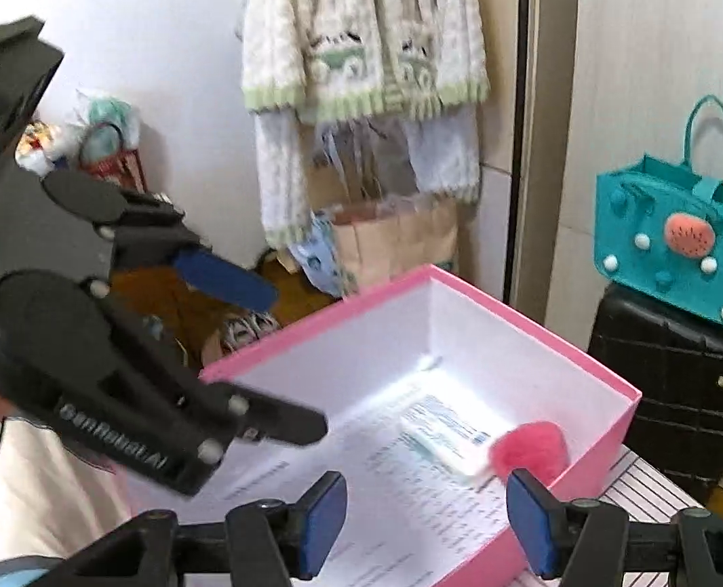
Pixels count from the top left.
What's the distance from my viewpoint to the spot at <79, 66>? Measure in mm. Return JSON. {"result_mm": 1202}
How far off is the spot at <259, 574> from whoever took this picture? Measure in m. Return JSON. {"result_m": 0.067}
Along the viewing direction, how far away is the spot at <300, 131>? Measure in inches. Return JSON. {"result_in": 43.5}
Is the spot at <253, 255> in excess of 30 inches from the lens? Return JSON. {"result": true}
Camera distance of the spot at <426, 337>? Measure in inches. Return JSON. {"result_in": 17.9}
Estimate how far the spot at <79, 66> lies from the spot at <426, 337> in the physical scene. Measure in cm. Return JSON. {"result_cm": 137.0}
